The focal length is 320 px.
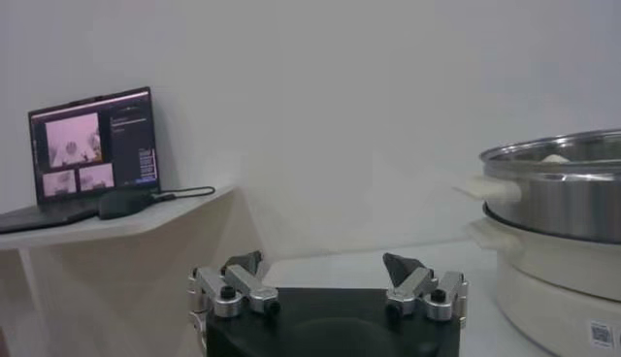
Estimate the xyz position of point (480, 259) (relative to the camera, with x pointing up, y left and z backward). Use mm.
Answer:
(-150, -318, -597)

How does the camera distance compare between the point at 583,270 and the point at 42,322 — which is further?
the point at 42,322

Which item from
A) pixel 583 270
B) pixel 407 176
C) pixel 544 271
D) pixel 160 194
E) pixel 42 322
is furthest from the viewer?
pixel 42 322

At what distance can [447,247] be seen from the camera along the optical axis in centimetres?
67.4

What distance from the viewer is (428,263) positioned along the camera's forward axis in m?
0.625

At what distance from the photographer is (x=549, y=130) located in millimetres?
652

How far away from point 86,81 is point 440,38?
87.7cm

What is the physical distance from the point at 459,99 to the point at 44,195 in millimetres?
1049

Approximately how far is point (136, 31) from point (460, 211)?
34.90 inches

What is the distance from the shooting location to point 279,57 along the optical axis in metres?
0.732

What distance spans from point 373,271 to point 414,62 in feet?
1.464

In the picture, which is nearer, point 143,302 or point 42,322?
point 143,302

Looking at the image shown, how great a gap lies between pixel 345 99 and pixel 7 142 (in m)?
0.959

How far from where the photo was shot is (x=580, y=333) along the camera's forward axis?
31.3 cm

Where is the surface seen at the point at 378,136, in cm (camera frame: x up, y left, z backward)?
(9.7, -14.9, -71.4)

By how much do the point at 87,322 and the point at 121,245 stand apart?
0.280 meters

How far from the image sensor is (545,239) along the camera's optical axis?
0.319m

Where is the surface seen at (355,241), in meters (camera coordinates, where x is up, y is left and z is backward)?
(-0.143, -0.102, -0.751)

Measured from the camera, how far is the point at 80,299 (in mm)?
922

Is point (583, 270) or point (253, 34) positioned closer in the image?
point (583, 270)

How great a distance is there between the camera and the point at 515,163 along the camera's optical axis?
340mm

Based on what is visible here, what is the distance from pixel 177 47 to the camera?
0.773 m

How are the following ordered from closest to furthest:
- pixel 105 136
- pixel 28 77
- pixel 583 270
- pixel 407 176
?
1. pixel 583 270
2. pixel 407 176
3. pixel 105 136
4. pixel 28 77
